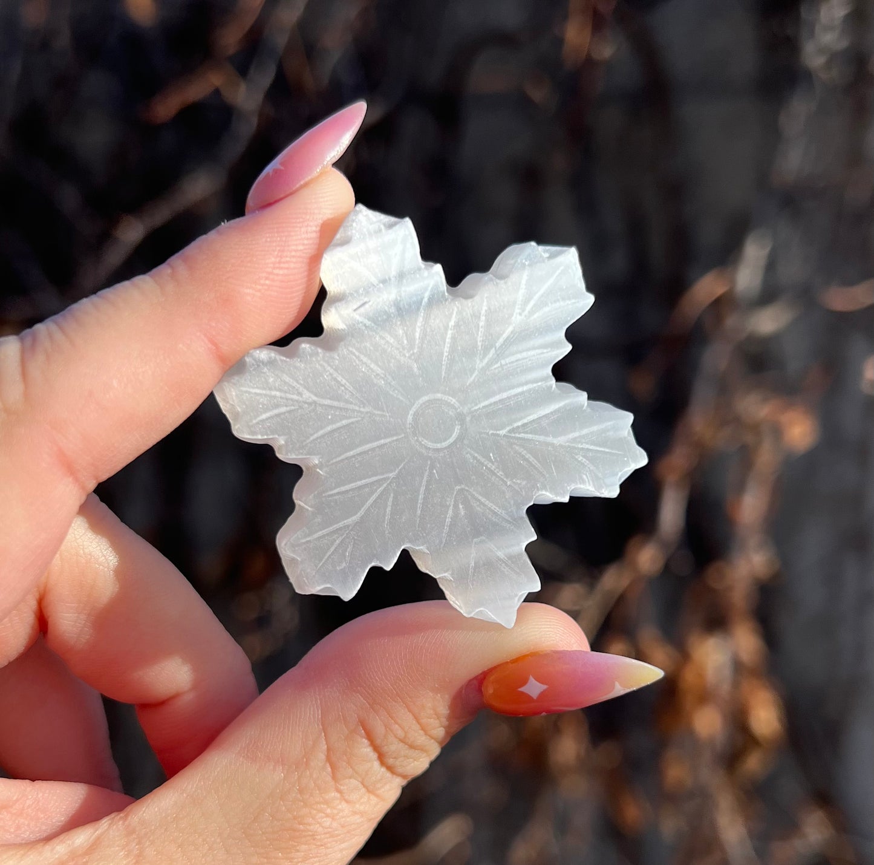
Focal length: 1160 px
In reality, the selenite snowflake is 5.5 cm wide.
Seen from the camera, the selenite snowflake lies at a depth of 15.2 cm.
The Euclidean distance from the carved center circle seen at (435, 422) to the selenite snowflake seen at (428, 418) measures 0.1 cm.
